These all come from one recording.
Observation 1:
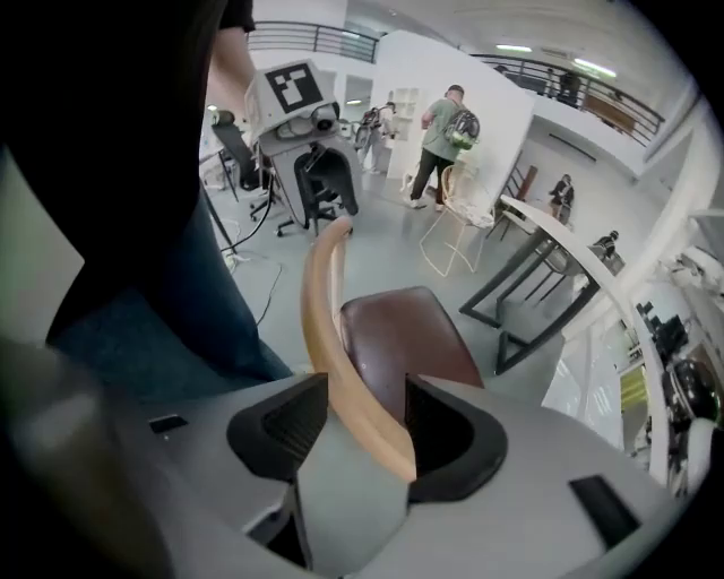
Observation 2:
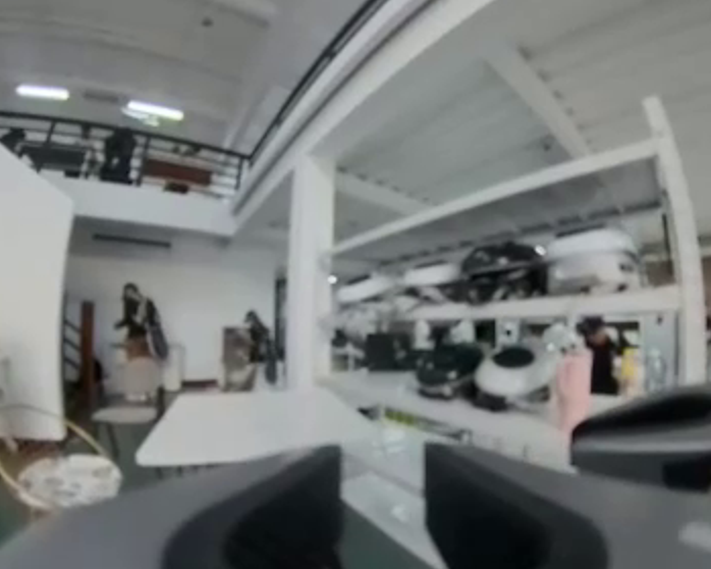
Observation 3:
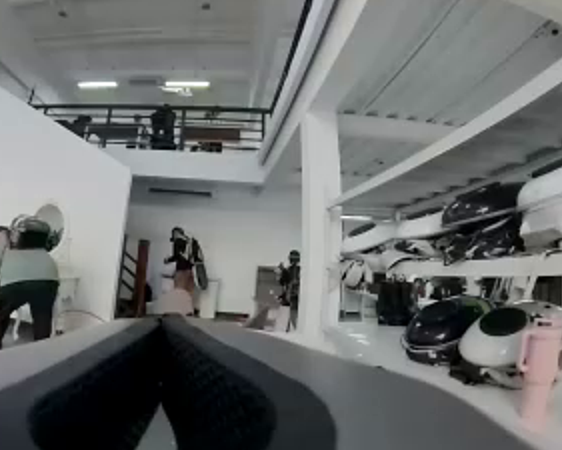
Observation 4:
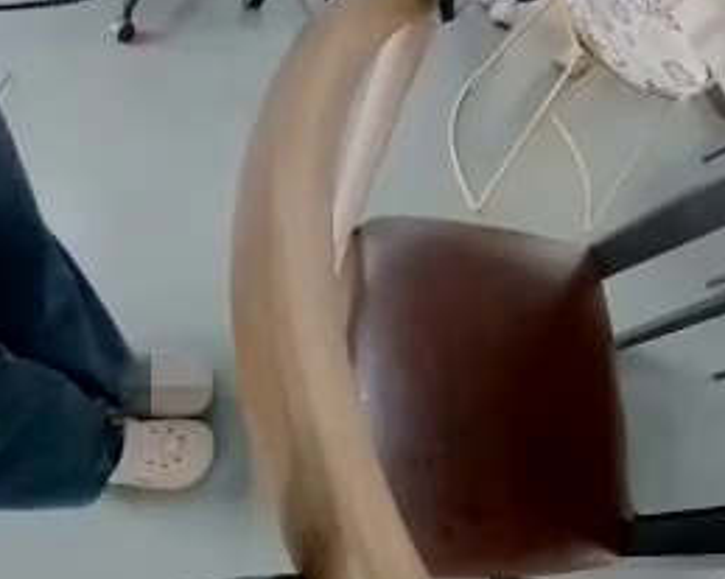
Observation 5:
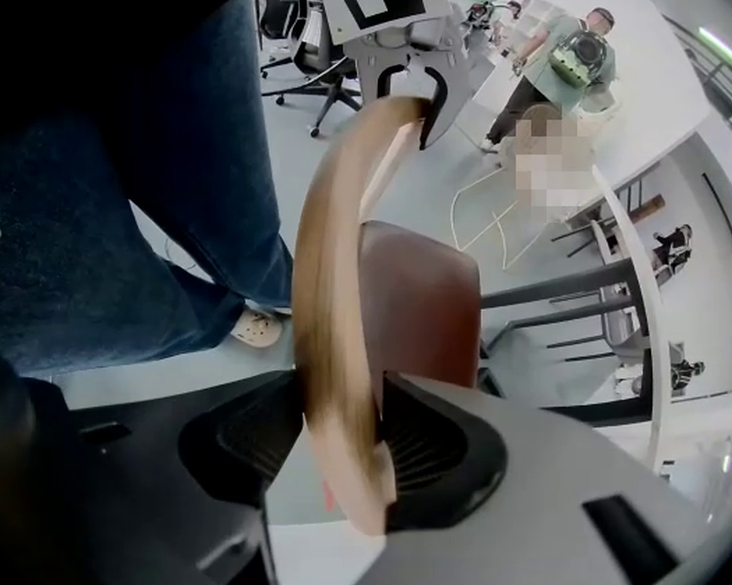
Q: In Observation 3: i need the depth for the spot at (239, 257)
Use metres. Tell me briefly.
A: Estimated at 5.64 meters.
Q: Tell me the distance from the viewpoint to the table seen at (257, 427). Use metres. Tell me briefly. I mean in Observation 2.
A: Maybe 0.94 meters.
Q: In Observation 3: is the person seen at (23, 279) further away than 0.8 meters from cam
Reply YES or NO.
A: YES
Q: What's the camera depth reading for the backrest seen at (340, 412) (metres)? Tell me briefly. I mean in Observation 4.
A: 0.10 meters or so.
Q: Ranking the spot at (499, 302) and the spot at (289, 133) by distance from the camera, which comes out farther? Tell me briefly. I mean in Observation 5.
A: I think the spot at (289, 133).
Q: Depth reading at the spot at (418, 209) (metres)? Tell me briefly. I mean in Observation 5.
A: 1.06 meters from the camera.
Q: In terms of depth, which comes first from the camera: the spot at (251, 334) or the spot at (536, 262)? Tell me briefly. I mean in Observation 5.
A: The spot at (251, 334), it seems.
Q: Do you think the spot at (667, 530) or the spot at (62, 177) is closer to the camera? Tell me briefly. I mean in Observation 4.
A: It looks like the spot at (667, 530) is nearer.
